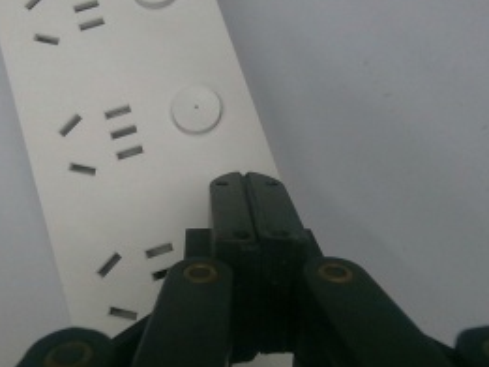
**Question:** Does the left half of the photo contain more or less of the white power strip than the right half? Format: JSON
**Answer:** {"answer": "more"}

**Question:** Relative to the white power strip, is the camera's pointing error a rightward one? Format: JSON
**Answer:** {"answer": "yes"}

